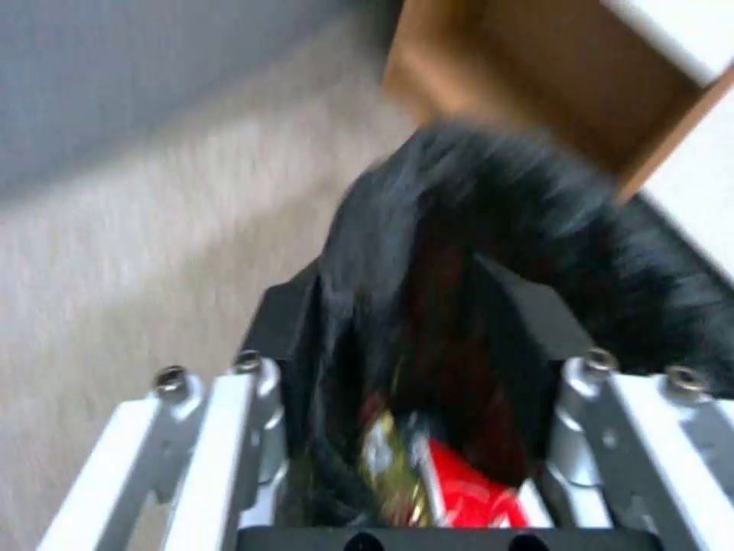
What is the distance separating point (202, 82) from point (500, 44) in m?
0.594

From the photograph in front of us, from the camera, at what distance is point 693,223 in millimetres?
718

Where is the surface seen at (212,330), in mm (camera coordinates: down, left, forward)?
(40, 162, 389)

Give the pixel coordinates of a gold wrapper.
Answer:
(386, 466)

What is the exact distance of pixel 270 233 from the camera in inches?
18.36

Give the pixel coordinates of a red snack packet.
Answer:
(467,489)

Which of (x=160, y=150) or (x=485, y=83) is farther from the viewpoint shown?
(x=485, y=83)

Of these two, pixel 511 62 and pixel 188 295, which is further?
pixel 511 62

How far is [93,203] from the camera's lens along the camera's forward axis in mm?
404

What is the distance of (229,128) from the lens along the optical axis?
20.32 inches

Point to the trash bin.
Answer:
(490, 229)

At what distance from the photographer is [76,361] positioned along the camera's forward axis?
13.20 inches

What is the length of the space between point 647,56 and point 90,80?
2.663 feet

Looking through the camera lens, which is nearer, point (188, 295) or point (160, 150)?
point (188, 295)

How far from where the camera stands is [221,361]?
0.379 metres

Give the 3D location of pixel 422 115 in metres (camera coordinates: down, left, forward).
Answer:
(-0.218, -0.095, 0.664)

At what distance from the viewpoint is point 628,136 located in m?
0.686

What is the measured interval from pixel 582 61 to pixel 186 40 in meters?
0.684

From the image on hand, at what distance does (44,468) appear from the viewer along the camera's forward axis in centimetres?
29.6

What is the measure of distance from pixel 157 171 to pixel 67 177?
0.087m
